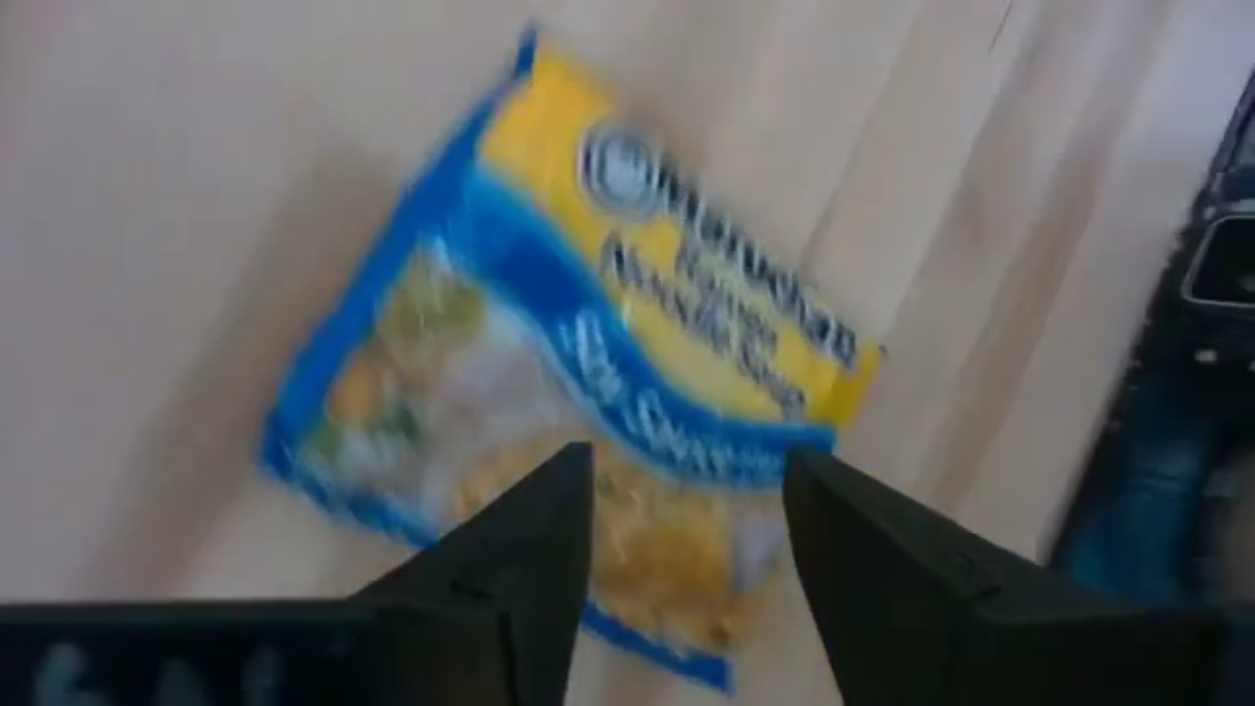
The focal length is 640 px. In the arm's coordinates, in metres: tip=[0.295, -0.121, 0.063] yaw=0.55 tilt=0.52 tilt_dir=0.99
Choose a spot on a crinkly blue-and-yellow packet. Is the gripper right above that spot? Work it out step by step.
Crinkly blue-and-yellow packet: at (569, 310)
Spot straight below the gripper: (612, 430)
Error right in the picture: about -0.008 m
Error up in the picture: about 0.026 m
Picture right, in the arm's axes = (cos(yaw), sin(yaw)) = (cos(0.55), sin(0.55)) = (0.853, 0.523)
Picture up, in the arm's axes = (-sin(yaw), cos(yaw)) = (-0.523, 0.853)
Move = error right * picture right + error up * picture up = -0.008 * (0.853, 0.523) + 0.026 * (-0.523, 0.853) = (-0.020, 0.018) m
Goal = tip + move = (0.295, -0.121) + (-0.020, 0.018) = (0.275, -0.103) m
Distance to move = sqrt((-0.020)^2 + 0.018^2) = 0.027 m
Lined up (within 0.02 m)? 0.027 >= 0.02, so no
